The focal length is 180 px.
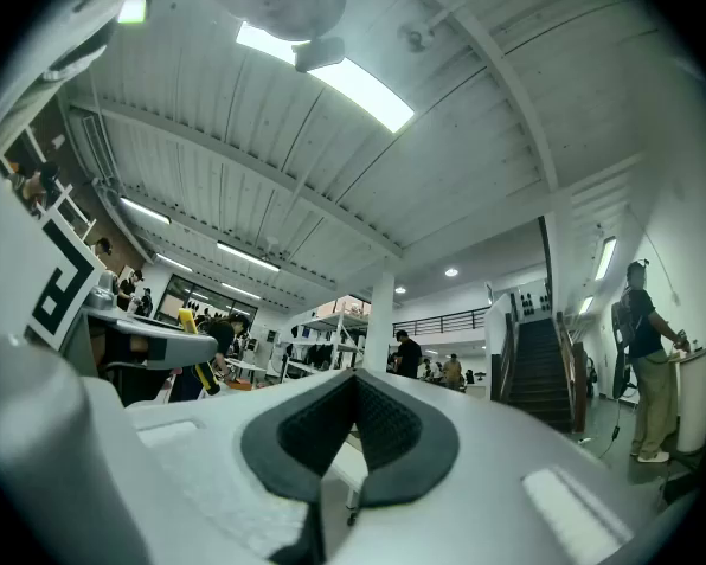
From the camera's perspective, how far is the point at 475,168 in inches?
51.70

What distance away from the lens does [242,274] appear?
15.078 ft

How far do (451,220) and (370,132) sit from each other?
4.505 feet

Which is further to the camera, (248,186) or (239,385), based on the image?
(248,186)

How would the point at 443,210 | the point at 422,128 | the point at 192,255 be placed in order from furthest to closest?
1. the point at 192,255
2. the point at 443,210
3. the point at 422,128

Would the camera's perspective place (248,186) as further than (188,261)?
No

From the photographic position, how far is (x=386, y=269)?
2.810m

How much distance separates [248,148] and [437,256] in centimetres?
249.4

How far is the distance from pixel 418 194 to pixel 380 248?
860 millimetres

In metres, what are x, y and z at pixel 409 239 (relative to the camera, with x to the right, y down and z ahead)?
(0.788, -0.599, 2.414)

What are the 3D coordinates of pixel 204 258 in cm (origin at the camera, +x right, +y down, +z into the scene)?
(-409.1, -65.0, 411.0)

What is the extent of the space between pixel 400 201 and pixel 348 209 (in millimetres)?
631

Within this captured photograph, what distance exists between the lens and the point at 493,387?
2314 millimetres

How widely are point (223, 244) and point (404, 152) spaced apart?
294.2 centimetres

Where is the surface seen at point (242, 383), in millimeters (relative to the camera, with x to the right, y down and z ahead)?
(-1202, 1092, 1623)

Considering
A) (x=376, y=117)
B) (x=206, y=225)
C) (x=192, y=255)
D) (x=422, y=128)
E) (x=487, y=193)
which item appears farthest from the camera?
(x=192, y=255)

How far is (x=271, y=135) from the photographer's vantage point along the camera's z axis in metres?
1.342

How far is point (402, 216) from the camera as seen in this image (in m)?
2.062

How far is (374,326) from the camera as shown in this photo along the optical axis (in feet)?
8.066

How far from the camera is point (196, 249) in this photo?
367.6cm

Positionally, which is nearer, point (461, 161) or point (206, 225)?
point (461, 161)

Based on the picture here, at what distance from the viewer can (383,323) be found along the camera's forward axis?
2.460 meters

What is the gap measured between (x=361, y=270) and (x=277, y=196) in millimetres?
1925
